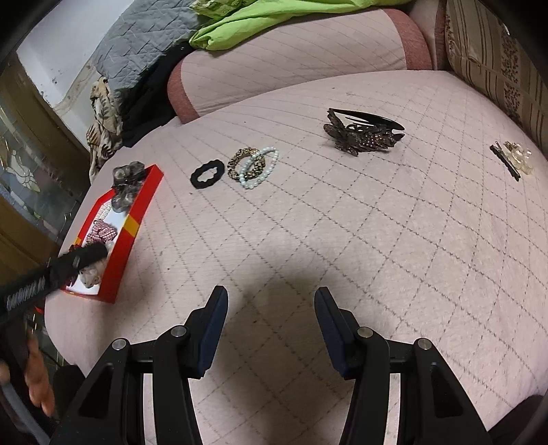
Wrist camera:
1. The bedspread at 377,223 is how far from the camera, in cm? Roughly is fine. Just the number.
16
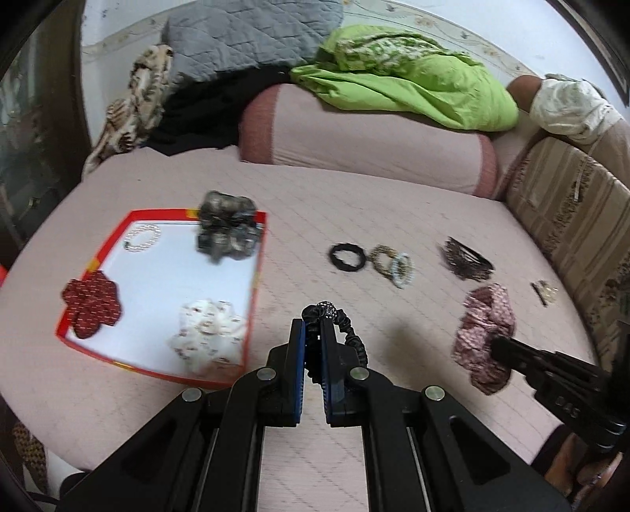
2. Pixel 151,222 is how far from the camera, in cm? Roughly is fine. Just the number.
36
